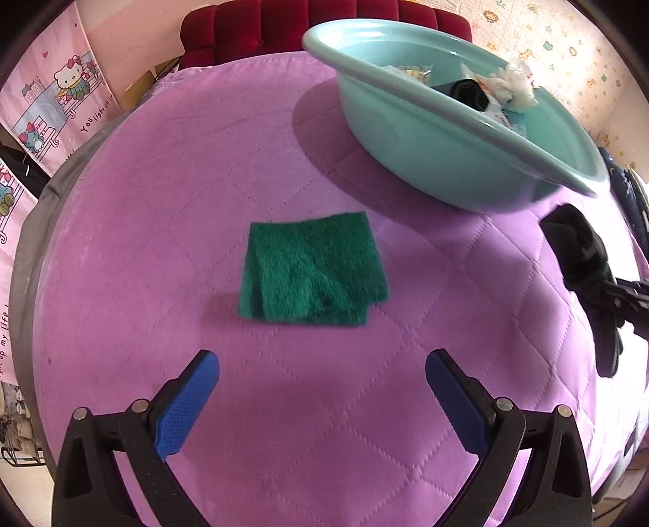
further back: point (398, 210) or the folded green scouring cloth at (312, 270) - Point (398, 210).
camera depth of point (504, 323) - 13.6 cm.
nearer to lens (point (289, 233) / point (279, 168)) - Point (289, 233).
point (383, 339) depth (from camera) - 13.5 cm.
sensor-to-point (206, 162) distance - 18.0 cm.
